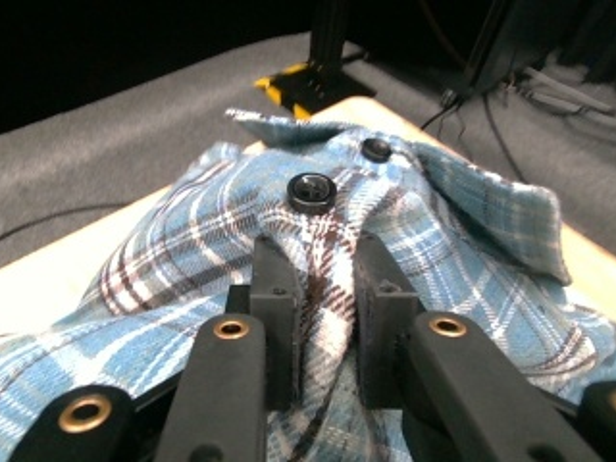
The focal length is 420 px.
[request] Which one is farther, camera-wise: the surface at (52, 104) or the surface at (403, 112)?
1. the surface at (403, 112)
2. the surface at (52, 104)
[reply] 1. the surface at (403, 112)
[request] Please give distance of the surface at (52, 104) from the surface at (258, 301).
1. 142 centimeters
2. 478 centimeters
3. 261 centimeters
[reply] 1. 142 centimeters
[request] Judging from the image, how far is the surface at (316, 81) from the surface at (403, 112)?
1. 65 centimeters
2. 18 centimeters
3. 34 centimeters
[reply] 3. 34 centimeters
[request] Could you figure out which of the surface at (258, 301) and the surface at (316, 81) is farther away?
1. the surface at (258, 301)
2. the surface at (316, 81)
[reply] 2. the surface at (316, 81)
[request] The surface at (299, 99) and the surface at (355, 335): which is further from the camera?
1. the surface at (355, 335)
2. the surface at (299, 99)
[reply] 2. the surface at (299, 99)
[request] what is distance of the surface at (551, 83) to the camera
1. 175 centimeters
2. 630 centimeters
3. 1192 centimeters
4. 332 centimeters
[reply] 1. 175 centimeters
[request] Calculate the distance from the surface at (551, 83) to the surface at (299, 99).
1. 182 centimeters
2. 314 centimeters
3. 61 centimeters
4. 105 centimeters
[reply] 4. 105 centimeters
